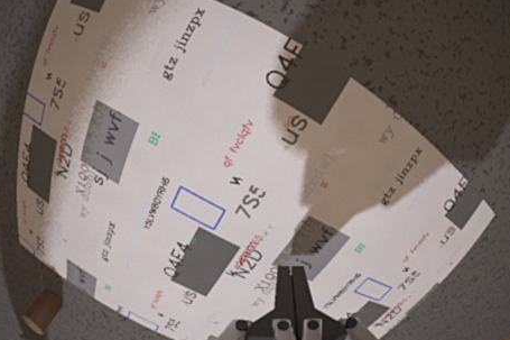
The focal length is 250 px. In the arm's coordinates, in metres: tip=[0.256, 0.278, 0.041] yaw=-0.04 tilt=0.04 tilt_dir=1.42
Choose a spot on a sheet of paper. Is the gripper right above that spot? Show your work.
Sheet of paper: pixel (223, 168)
Where the gripper would land: (287, 261)
Error right in the picture ≈ -0.032 m
Error up in the picture ≈ 0.051 m
Picture right, in the arm's axes = (cos(yaw), sin(yaw)) = (cos(-0.04), sin(-0.04)) = (0.999, -0.040)
Picture up, in the arm's axes = (-sin(yaw), cos(yaw)) = (0.040, 0.999)
Move = error right × picture right + error up × picture up = -0.032 × (0.999, -0.040) + 0.051 × (0.040, 0.999) = (-0.030, 0.052) m
Target = tip + move = (0.256, 0.278) + (-0.030, 0.052) = (0.226, 0.330) m
Length of the move = √((-0.030)² + 0.052²) = 0.060 m
Lined up (within 0.02 m)? 0.060 ≥ 0.02, so no
